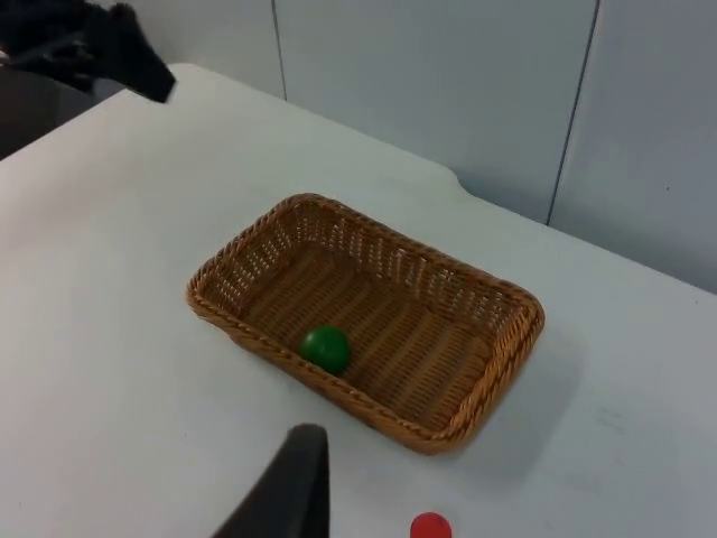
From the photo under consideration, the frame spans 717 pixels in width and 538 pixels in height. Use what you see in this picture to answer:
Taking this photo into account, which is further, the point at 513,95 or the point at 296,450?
the point at 513,95

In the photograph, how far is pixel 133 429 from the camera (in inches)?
23.66

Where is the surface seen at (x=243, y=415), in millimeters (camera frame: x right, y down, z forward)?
(-101, 113, 608)

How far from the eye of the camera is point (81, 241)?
772 millimetres

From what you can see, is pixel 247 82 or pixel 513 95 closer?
pixel 513 95

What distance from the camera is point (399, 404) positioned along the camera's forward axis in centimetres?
60.3

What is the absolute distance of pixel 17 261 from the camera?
753 mm

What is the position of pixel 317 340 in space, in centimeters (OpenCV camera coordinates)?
(-3.5, 4.6, 60.3)

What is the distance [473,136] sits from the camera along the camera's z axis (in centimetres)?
80.5

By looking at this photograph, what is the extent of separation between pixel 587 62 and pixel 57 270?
0.59 metres

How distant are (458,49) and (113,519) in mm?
572

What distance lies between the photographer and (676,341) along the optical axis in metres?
0.65

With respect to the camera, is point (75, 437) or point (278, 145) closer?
point (75, 437)

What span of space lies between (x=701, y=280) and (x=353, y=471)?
1.444ft

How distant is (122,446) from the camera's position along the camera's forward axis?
59.0 cm

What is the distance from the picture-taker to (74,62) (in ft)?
1.48

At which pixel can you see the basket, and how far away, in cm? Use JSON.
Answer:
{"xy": [510, 337], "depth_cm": 62.0}

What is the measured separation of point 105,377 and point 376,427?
25.9 cm
